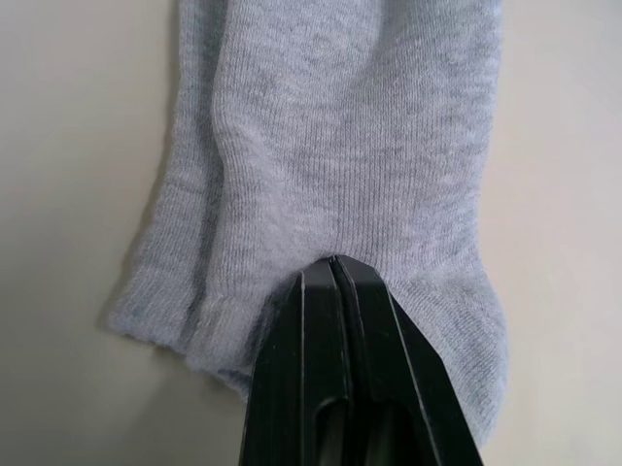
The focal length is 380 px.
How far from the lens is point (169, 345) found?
83 millimetres

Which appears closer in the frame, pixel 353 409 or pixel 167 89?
pixel 353 409

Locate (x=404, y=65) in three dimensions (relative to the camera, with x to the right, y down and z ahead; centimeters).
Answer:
(2.6, -4.6, 10.4)

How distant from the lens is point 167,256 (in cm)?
8.6

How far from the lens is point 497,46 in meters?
0.110

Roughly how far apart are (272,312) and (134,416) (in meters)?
0.037

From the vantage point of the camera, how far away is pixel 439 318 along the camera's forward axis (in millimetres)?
99

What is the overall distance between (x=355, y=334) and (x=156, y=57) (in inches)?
3.60

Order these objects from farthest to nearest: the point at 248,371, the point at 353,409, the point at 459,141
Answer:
the point at 459,141 > the point at 248,371 > the point at 353,409

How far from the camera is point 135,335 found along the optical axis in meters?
0.082

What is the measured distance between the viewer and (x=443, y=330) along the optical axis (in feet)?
0.320

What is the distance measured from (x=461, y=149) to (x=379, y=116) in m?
0.024

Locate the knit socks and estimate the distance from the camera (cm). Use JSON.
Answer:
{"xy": [341, 136], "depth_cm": 10.0}

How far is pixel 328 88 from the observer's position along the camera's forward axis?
103 millimetres

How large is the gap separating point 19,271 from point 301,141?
72 millimetres

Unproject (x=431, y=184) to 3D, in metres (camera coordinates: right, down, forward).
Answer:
(0.032, -0.012, 0.101)

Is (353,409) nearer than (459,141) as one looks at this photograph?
Yes

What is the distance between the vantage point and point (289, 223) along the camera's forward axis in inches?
3.60
